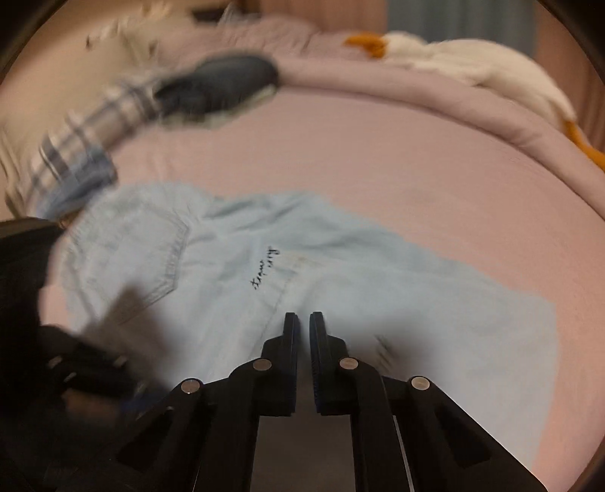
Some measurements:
Range to the pink bed sheet located at (x=378, y=159)? About 0.248 m.
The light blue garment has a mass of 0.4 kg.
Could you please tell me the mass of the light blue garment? 0.4 kg
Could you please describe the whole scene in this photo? A black two-jaw gripper reaches over a light blue garment laid out on a bed with pink bedding. Farther back there are pieces of fabric, including a plaid one and a dark one, along with a white plush-looking item with orange parts. The view is somewhat blurry and curved at the edges, as if seen through a wide-angle lens.
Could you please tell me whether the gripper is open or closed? Nearly closed, with a small gap
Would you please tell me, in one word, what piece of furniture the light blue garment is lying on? Bed
closer one? the spot at (x=248, y=385) / the spot at (x=136, y=337) The spot at (x=248, y=385).
